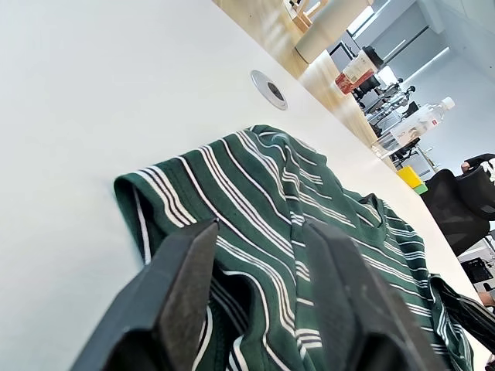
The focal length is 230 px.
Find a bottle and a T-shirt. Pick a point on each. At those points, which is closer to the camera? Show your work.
Bottle: at (428, 116), depth ~ 58.1 cm
T-shirt: at (258, 179), depth ~ 17.0 cm
Depths: 17.0 < 58.1
Closer to the camera: T-shirt
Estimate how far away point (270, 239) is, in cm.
15.3
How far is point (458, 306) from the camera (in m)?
0.28
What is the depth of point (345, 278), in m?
0.06
